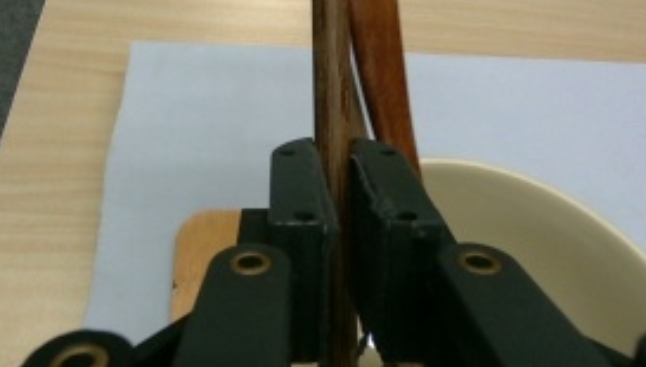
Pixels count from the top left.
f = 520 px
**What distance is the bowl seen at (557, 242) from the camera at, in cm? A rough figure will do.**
15 centimeters.

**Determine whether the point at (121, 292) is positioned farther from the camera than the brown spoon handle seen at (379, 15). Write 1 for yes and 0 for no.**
1

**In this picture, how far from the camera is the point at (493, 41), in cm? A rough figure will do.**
30 centimeters.

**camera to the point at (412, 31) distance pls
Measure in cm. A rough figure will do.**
29 centimeters.

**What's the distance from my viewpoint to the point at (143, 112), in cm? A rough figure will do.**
22 centimeters.

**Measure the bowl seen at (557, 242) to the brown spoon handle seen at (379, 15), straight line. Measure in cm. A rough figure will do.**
8 centimeters.

